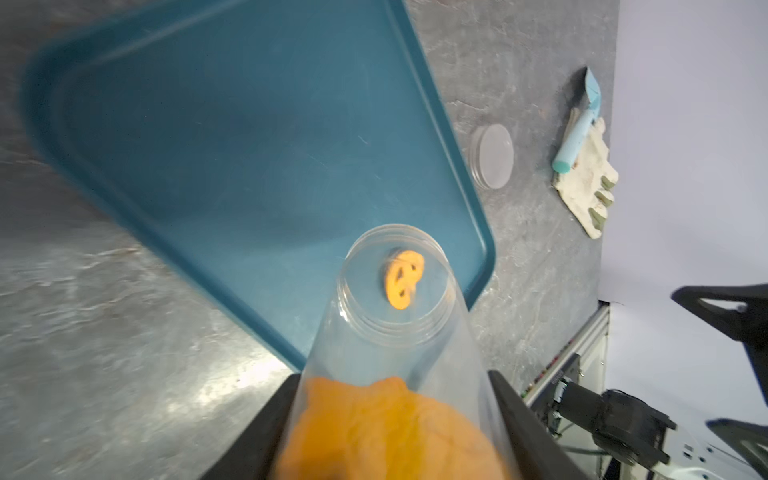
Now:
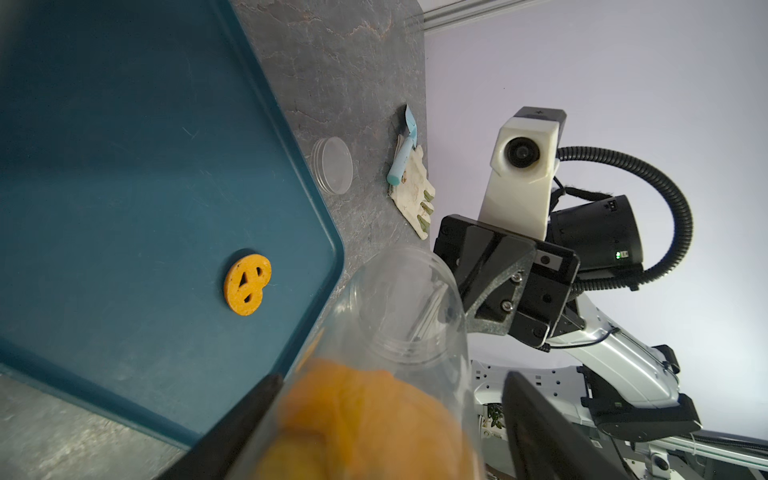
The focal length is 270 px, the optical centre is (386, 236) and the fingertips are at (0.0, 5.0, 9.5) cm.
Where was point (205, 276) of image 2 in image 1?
[369, 268]
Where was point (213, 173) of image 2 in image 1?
[379, 174]
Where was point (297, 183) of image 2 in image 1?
[453, 180]
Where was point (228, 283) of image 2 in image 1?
[387, 276]
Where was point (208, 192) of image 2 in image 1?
[374, 194]
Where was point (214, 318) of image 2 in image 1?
[374, 307]
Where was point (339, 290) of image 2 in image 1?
[485, 293]
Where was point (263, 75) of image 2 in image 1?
[427, 70]
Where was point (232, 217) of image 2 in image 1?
[392, 214]
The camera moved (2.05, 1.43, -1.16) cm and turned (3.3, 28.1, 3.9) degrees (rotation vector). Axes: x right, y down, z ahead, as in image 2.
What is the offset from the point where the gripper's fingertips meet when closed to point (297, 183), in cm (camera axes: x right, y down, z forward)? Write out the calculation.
Same point in image 1: (453, 180)
Lens distortion: small
Corrected for the turn = (453, 180) rotated by (-3.3, -28.1, -3.9) degrees = (314, 196)
Disparity in x = 314 − 297 = 17 px
Pixels from centre = 314 − 386 = -72 px
Depth = (focal length × move right − pixels from centre × move ahead) ÷ disparity = (270 × 2.05 − (-72) × (-1.16)) ÷ 17 = (553.5 − 83.52) ÷ 17 = 469.98 ÷ 17 = 27.6 cm
Right of the camera ≈ -9.1 cm
Down from the camera ≈ -5.1 cm
From the fingertips = (right, down, depth) − fingertips = (-9.1, -5.1, 27.6) − (0.0, 5.0, 9.5) = (-9.1, -10.1, 18.1) cm
Between the fingers? no
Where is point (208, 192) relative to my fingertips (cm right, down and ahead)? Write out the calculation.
Same point in image 1: (374, 194)
Lens distortion: small
Corrected for the turn = (374, 194) rotated by (-3.3, -28.1, -3.9) degrees = (224, 211)
Disparity in y = 211 − 192 = 19 px
Pixels from centre = 211 − 236 = -25 px
Depth = (focal length × move down − pixels from centre × move ahead) ÷ disparity = (270 × 1.43 − (-25) × (-1.16)) ÷ 19 = (386.1 − 29) ÷ 19 = 357.1 ÷ 19 = 18.8 cm
Right of the camera ≈ -12.5 cm
Down from the camera ≈ -2.9 cm
From the fingertips = (right, down, depth) − fingertips = (-12.5, -2.9, 18.8) − (0.0, 5.0, 9.5) = (-12.5, -7.9, 9.3) cm
Between the fingers? no
